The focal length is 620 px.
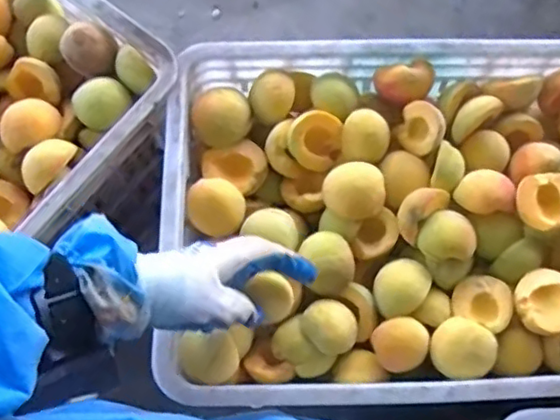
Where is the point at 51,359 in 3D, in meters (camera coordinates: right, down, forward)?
(-0.150, 0.098, 0.420)

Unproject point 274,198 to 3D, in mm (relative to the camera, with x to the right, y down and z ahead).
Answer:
(-6, -12, 677)

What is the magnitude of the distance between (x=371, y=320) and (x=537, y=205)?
19.9 centimetres

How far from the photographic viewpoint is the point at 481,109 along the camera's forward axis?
64.3 cm

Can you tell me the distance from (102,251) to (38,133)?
0.269m

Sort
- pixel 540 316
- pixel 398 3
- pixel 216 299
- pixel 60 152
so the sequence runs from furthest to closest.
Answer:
1. pixel 398 3
2. pixel 60 152
3. pixel 540 316
4. pixel 216 299

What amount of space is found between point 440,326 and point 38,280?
36.5 centimetres

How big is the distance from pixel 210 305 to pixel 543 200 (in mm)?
345

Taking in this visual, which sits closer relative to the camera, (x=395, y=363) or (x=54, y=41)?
(x=395, y=363)

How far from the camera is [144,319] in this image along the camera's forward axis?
17.32 inches

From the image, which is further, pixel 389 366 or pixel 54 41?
pixel 54 41

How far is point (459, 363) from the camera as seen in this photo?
0.566 m

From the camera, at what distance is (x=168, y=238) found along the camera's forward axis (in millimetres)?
599

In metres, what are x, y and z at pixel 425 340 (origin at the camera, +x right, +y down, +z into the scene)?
(0.138, 0.124, 0.585)

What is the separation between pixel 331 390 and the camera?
1.810ft

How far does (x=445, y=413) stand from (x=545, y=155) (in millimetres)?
323

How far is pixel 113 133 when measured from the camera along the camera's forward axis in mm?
621

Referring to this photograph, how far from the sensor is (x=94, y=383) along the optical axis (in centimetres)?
43.6

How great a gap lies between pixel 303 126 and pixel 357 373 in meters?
0.250

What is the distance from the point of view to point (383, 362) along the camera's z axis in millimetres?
590

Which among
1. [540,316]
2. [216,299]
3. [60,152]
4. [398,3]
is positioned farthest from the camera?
[398,3]

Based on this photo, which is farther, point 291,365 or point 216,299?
point 291,365

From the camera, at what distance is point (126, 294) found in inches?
16.68
